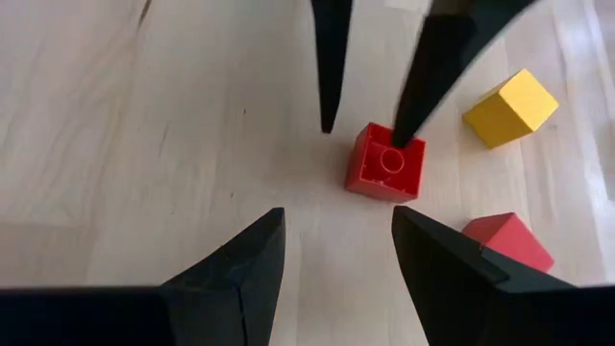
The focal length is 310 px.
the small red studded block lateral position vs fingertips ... 0.030 metres right
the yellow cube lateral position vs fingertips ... 0.102 metres right
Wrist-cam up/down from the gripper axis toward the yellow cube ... Up
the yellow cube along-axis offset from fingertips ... 0.078 metres
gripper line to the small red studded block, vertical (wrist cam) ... 0.005 metres up
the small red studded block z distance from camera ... 0.158 metres
